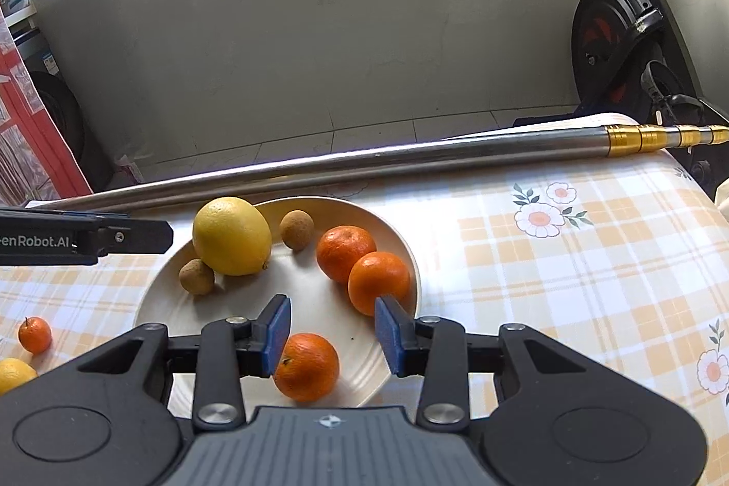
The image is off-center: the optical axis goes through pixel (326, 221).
**Question:** in camera coordinates (x right, y down, z forward), what is the position of the lemon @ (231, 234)? use cm.
**Answer:** [-6.8, 1.8, 25.7]

